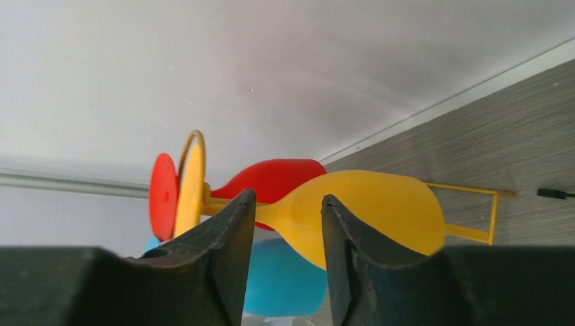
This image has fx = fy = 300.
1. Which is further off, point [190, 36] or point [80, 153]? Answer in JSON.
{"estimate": "point [80, 153]"}
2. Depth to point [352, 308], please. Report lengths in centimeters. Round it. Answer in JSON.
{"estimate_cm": 7}
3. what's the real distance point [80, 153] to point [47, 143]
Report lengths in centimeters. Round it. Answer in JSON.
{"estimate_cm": 5}
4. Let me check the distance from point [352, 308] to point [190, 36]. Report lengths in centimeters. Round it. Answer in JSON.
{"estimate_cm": 30}
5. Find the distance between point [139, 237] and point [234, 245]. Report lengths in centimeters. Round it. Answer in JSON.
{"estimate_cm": 71}
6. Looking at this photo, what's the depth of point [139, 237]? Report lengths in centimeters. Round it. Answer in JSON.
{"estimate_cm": 71}
